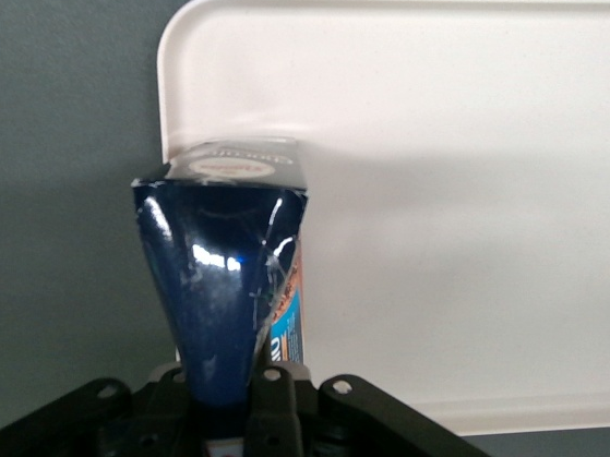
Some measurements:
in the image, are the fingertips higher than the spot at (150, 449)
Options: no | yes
yes
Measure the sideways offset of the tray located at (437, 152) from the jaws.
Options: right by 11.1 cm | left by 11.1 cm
right by 11.1 cm
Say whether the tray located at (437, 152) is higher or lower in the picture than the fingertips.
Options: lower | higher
higher
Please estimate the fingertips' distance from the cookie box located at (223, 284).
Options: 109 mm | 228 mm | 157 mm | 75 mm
75 mm
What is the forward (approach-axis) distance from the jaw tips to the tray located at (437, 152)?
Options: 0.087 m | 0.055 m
0.087 m
